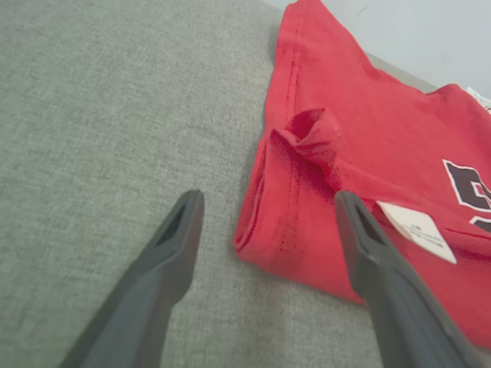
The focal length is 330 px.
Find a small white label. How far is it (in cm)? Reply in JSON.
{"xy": [412, 222], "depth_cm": 15.9}
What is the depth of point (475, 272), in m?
0.173
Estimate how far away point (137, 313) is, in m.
0.068
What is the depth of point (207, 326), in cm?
11.1
